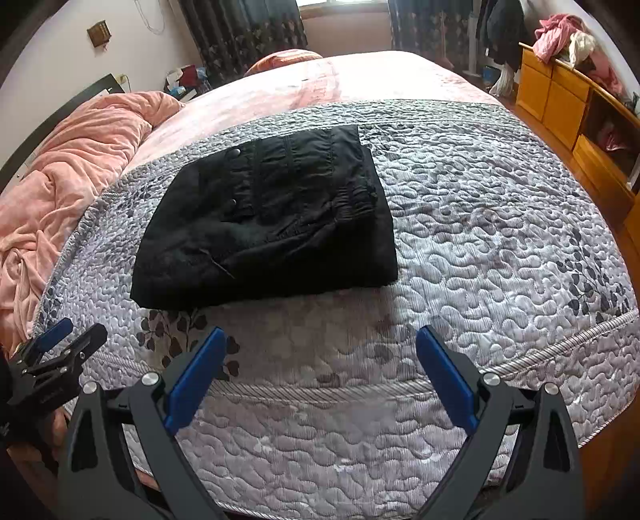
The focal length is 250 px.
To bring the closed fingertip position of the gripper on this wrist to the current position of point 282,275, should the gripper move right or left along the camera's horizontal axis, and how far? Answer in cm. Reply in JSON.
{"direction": "left", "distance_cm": 3.9}

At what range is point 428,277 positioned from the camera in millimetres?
260

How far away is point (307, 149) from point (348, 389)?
0.874 feet

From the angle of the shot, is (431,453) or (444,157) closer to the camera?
(431,453)

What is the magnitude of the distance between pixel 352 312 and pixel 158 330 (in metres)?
0.265

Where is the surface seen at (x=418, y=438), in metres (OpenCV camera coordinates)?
(0.091, 0.166, 0.174)

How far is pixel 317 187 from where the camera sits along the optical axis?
0.246 m

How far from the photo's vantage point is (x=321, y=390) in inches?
8.54

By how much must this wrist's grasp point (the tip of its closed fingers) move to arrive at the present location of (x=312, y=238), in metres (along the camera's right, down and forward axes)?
(-0.010, -0.059, 0.096)

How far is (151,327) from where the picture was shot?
0.283 meters

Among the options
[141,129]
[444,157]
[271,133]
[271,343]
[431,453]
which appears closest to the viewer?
[431,453]

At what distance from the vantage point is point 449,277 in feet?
0.837

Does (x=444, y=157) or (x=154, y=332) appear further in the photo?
(x=444, y=157)

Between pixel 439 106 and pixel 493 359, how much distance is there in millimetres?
589

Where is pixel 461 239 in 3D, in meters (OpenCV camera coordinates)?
(0.178, -0.029, 0.278)

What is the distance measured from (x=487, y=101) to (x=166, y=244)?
87.9 centimetres

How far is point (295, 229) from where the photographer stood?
23.1 centimetres

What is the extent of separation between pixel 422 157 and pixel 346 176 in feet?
0.705

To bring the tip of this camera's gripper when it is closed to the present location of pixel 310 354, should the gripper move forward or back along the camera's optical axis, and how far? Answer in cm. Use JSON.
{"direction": "forward", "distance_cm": 10.8}

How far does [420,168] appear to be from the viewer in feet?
1.171

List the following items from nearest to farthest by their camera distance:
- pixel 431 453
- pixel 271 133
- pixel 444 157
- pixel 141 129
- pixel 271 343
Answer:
pixel 431 453 < pixel 271 343 < pixel 444 157 < pixel 271 133 < pixel 141 129

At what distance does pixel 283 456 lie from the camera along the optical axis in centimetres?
18.5

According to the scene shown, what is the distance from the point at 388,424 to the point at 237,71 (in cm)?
317.7

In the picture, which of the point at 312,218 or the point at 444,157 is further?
the point at 444,157

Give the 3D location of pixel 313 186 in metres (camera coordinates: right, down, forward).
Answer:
(-0.009, -0.079, 0.248)

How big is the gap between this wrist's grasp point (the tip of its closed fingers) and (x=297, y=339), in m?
0.129

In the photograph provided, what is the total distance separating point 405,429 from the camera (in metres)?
0.182
